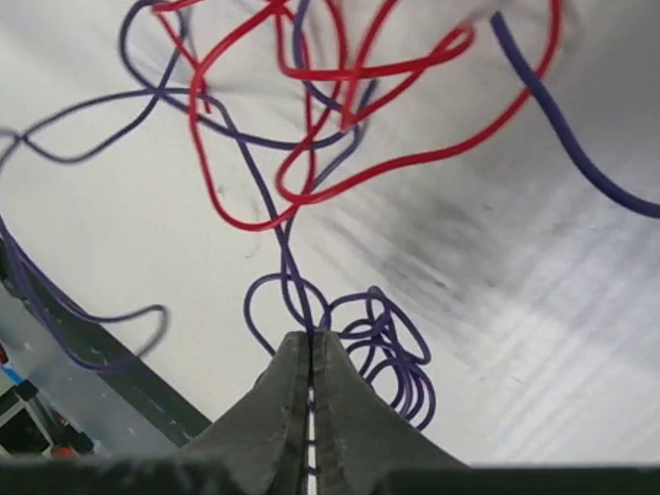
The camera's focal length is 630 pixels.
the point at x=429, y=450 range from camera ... 8cm
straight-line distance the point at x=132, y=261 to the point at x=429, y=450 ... 26cm
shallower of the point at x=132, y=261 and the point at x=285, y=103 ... the point at x=285, y=103
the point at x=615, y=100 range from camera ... 11cm
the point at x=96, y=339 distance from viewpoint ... 46cm
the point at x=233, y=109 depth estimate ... 18cm
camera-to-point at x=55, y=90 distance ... 25cm
